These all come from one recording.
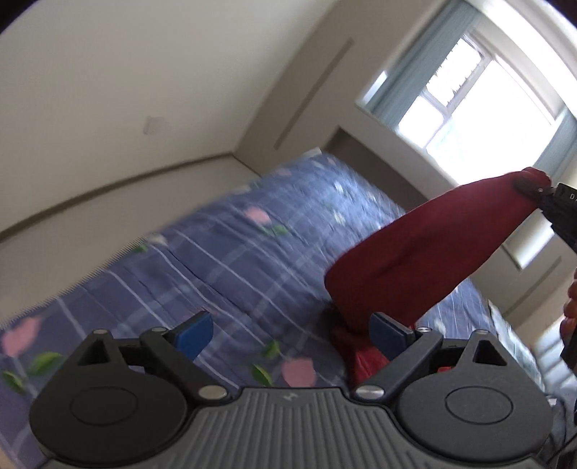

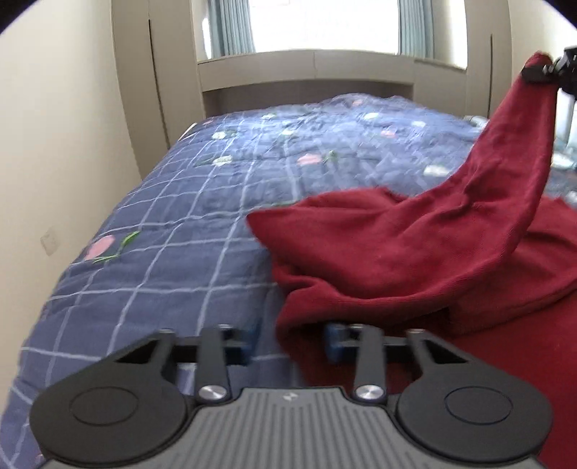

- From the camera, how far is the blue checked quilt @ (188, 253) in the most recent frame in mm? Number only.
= 233
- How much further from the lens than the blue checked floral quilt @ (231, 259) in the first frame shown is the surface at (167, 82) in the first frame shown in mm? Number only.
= 530
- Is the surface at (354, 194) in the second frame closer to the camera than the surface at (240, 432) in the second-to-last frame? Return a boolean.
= false
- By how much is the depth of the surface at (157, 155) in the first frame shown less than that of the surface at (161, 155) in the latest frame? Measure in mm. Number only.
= 380
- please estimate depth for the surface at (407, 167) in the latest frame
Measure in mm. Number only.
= 396
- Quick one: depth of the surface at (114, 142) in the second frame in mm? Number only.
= 1229
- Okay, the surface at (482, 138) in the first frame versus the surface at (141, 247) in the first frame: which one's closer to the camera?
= surface at (141, 247) in the first frame
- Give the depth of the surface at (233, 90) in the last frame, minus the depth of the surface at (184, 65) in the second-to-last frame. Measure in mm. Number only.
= 774
